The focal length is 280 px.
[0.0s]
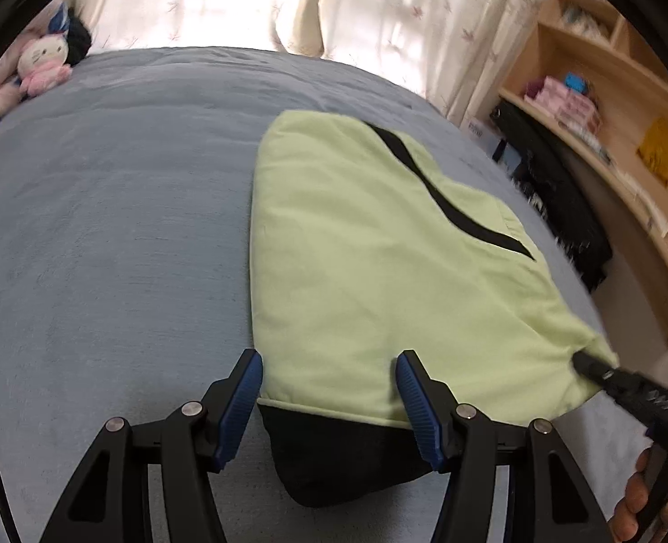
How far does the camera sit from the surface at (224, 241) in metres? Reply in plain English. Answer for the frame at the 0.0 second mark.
Relative to the camera, the surface at (224, 241) sits at a depth of 0.198 meters.
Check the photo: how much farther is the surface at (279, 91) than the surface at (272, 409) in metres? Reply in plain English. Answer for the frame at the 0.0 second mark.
The depth of the surface at (279, 91) exceeds that of the surface at (272, 409) by 0.340 meters.
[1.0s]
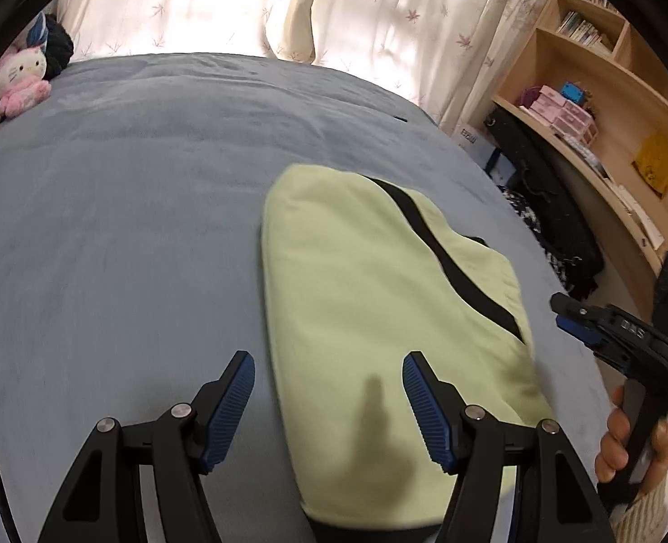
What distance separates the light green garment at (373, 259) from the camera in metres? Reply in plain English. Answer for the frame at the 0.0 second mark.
The range from the camera to the light green garment at (373, 259) is 0.163 meters.
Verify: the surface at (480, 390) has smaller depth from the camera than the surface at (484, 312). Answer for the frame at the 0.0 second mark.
Yes.
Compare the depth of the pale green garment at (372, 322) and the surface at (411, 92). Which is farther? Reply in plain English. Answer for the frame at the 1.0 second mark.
Checking the pale green garment at (372, 322) against the surface at (411, 92), the farther from the camera turns out to be the surface at (411, 92).
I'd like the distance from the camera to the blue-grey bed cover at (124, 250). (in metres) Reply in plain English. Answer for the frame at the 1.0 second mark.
The blue-grey bed cover at (124, 250) lies at roughly 0.193 meters from the camera.
